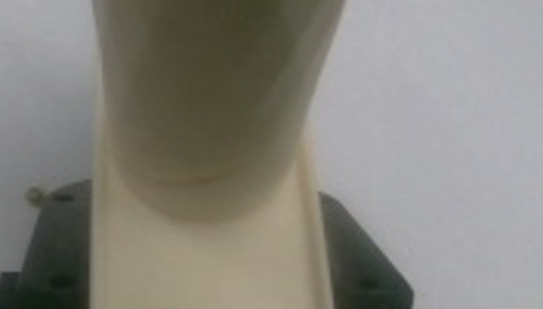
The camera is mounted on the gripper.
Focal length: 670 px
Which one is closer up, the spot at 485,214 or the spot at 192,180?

The spot at 192,180

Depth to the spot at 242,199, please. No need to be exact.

9 cm

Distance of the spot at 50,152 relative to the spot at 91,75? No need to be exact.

3 cm

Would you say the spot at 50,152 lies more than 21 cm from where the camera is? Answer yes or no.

No

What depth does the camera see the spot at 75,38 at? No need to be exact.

18 cm

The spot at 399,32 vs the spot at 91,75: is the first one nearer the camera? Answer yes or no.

No

